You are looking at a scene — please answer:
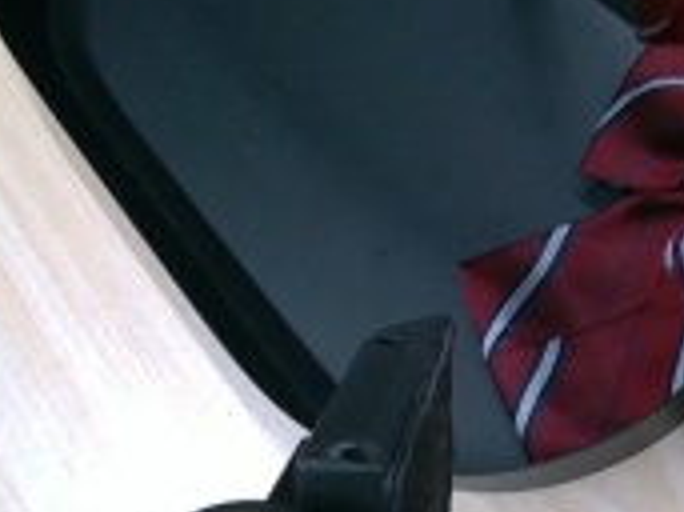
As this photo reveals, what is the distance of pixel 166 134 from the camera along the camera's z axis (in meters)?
0.301

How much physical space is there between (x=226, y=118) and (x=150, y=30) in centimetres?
5.0

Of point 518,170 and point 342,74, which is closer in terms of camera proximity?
point 518,170

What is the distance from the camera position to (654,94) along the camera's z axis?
206 millimetres

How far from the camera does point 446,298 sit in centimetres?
24.0

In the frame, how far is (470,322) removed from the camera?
234mm

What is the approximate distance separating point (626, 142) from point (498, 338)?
60mm

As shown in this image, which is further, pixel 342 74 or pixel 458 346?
pixel 342 74

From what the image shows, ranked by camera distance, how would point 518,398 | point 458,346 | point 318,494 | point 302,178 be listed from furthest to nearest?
point 302,178 > point 458,346 > point 518,398 > point 318,494

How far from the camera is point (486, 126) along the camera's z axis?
0.257m

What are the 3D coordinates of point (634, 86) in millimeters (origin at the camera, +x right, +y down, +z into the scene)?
(73, -43, 213)

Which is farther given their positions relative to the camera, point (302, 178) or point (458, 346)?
point (302, 178)

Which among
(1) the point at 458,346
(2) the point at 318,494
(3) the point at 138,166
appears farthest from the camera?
(3) the point at 138,166

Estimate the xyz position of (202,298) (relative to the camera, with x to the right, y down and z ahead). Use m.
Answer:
(-0.038, 0.012, 0.263)

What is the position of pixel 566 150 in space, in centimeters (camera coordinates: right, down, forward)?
(6.4, -3.0, 24.3)

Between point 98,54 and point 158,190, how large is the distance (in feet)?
0.208

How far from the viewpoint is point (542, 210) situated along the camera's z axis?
9.40 inches

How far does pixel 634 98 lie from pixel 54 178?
7.63 inches

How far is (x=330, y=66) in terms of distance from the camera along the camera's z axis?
28.7 centimetres

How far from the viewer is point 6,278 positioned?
304 millimetres

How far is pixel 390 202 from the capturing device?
25.9 centimetres

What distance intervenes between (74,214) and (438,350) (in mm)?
231

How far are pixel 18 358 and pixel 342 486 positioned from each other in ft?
0.784
